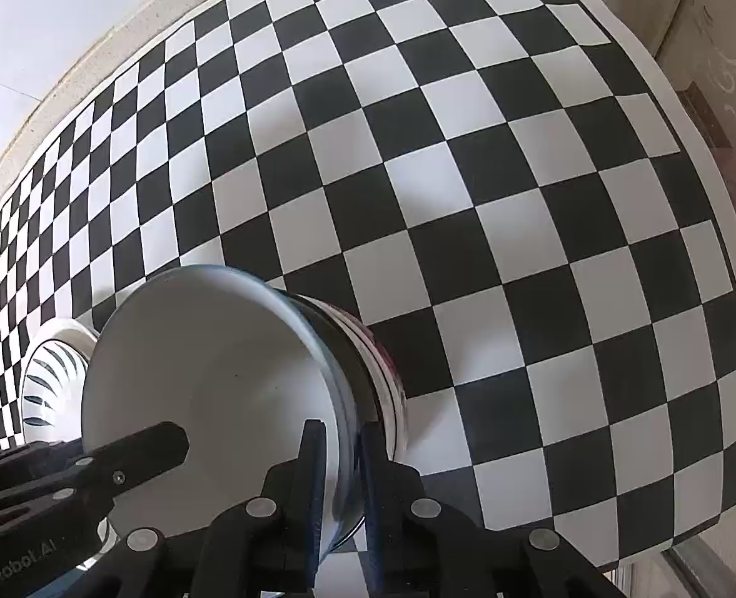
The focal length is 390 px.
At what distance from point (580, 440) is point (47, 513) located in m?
0.23

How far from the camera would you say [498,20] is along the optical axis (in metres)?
0.20

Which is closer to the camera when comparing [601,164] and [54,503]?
[54,503]

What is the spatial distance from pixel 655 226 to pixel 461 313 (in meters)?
0.12

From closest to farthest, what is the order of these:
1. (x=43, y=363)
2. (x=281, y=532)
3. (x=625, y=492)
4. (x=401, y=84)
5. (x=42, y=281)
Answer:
(x=281, y=532) < (x=625, y=492) < (x=401, y=84) < (x=43, y=363) < (x=42, y=281)

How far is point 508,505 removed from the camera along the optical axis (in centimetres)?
17.7

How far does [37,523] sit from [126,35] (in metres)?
0.46

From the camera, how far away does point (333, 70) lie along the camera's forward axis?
0.751 ft

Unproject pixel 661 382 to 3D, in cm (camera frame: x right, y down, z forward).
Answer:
(15.9, 4.0, 16.0)

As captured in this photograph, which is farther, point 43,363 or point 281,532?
point 43,363

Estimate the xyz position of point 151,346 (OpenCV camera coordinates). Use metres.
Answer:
(-0.089, 0.018, 0.140)

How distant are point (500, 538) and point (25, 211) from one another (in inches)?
22.84

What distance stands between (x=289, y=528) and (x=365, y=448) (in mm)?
35

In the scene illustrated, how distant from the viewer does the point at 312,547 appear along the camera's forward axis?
0.213 ft

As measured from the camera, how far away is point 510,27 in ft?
0.65

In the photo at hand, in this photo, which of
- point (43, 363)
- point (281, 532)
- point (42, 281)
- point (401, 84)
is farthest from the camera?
point (42, 281)

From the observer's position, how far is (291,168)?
0.754 feet

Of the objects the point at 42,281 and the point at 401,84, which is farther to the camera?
the point at 42,281

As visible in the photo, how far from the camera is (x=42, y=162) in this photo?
13.60 inches

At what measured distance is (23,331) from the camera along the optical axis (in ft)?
1.07

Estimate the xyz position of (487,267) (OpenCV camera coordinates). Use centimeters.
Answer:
(6.2, -1.7, 19.3)

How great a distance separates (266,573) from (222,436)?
0.356ft

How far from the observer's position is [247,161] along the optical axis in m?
0.24
